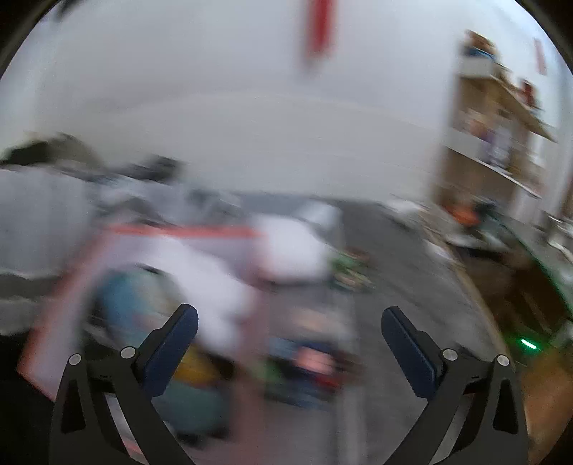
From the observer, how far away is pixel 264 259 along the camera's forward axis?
376 millimetres

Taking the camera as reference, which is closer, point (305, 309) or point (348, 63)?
point (305, 309)

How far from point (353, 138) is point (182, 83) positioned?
552 millimetres

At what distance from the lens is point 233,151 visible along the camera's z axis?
2.032 feet

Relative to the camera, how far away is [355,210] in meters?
0.69

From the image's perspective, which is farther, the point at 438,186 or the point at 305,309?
the point at 438,186

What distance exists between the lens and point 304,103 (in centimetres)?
56.0

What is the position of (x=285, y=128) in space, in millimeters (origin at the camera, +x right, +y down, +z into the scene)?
(-12, -327, 598)

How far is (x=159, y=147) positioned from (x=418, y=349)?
75.5 centimetres

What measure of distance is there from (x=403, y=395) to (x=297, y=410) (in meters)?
0.16

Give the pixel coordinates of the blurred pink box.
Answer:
[179,231]

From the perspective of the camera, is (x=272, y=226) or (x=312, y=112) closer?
(x=272, y=226)

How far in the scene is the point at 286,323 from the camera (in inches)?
13.69

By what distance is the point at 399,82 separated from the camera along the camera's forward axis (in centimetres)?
52.5

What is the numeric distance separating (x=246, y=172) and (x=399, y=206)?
504mm

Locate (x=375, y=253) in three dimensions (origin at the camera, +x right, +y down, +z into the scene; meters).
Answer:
(0.209, 0.031, 0.515)

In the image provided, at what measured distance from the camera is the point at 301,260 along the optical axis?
0.40m

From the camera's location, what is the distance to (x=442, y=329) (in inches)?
13.35
